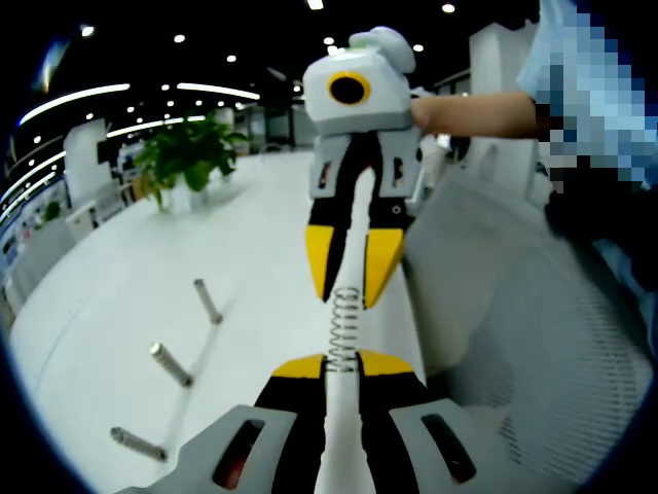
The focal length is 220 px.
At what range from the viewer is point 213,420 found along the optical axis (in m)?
0.12

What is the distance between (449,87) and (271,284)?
200.37 inches

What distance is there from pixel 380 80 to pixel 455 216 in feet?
0.65

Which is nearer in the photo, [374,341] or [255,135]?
[374,341]

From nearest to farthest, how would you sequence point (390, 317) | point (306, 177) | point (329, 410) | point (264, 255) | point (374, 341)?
1. point (329, 410)
2. point (374, 341)
3. point (390, 317)
4. point (264, 255)
5. point (306, 177)

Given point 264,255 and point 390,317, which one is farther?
point 264,255

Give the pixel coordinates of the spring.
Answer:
[344,327]

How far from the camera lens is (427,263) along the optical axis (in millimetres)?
267

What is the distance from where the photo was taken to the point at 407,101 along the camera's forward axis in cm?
11.5

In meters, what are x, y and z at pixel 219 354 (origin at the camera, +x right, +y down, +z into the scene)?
(-0.115, 0.102, 0.177)

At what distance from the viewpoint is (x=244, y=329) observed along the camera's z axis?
0.682 ft

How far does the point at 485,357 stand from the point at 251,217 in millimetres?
489

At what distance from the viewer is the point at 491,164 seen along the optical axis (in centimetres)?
157.4

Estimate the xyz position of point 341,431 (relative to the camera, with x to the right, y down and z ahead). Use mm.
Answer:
(5, 135, 123)

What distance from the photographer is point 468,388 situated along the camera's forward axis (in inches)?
5.63

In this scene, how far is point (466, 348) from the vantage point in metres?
0.17

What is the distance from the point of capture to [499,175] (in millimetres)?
1471

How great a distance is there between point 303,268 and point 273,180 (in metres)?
0.58
